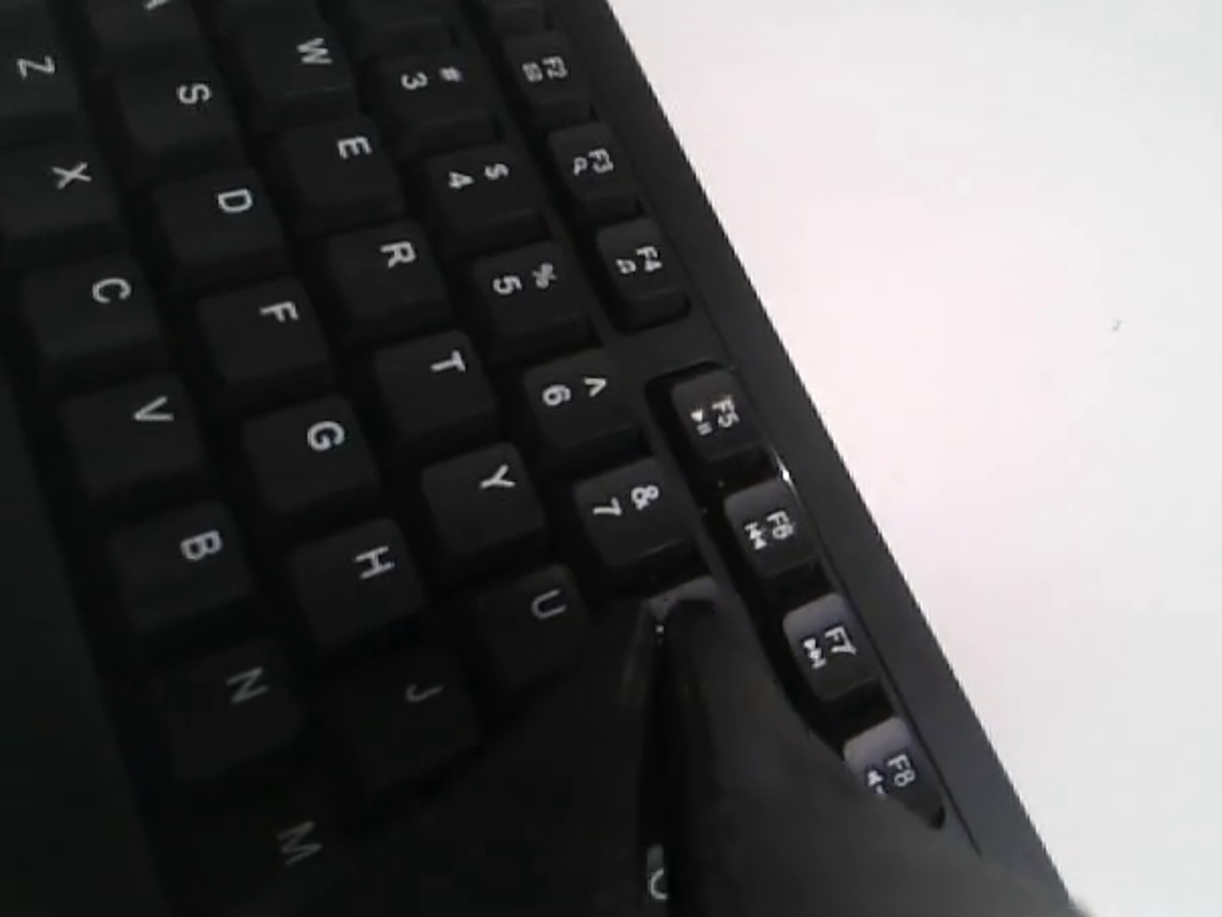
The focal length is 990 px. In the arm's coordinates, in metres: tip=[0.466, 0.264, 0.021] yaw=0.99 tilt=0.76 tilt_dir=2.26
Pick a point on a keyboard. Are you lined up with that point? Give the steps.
Keyboard: at (397, 369)
Spot straight below the gripper: (623, 736)
Gap right in the image ≈ -0.035 m
Gap up in the image ≈ 0.049 m
Image right, in the arm's axes = (cos(yaw), sin(yaw)) = (cos(0.99), sin(0.99)) = (0.549, 0.836)
Image up, in the arm's axes = (-sin(yaw), cos(yaw)) = (-0.836, 0.549)
Move = gap right · image right + gap up · image up = -0.035 · (0.549, 0.836) + 0.049 · (-0.836, 0.549) = (-0.060, -0.002) m
Goal = tip + move = (0.466, 0.264) + (-0.060, -0.002) = (0.406, 0.262) m
Length of the move = √((-0.060)² + (-0.002)²) = 0.060 m
Lined up (within 0.02 m)? 0.060 ≥ 0.02, so no
